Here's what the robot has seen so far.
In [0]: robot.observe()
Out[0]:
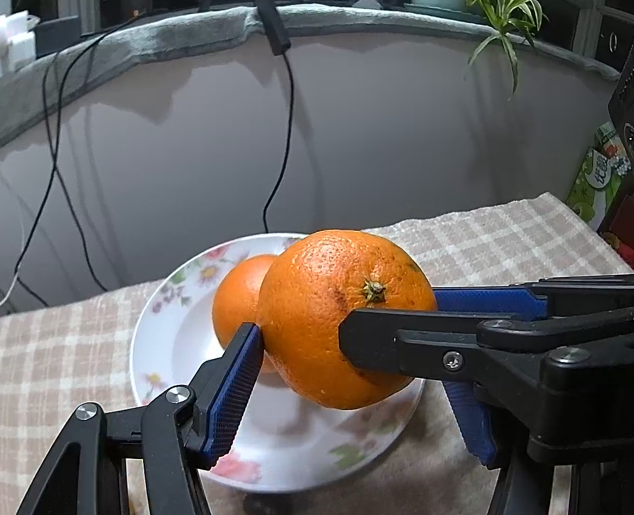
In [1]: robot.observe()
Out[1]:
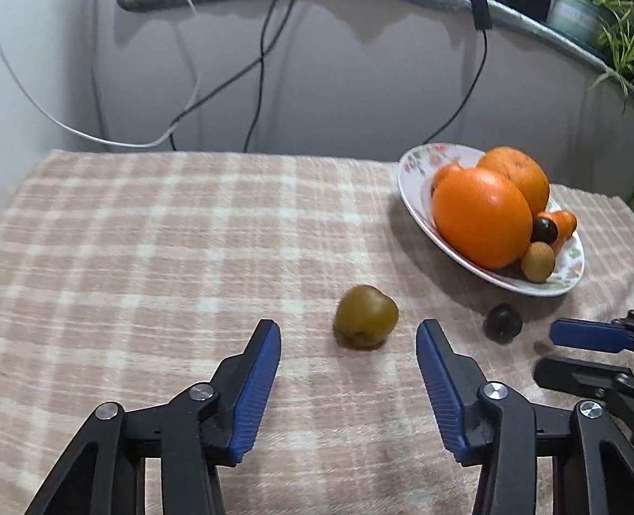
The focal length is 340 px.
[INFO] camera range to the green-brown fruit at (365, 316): 168 millimeters
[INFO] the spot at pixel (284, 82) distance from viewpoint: 386 millimeters
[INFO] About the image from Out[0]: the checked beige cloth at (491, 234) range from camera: 307 millimeters
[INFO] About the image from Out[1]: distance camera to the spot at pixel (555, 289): 187 millimeters
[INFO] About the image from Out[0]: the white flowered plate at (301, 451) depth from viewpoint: 152 millimeters
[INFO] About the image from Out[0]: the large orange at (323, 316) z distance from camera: 106 millimeters
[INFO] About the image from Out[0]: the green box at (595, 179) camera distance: 553 millimeters
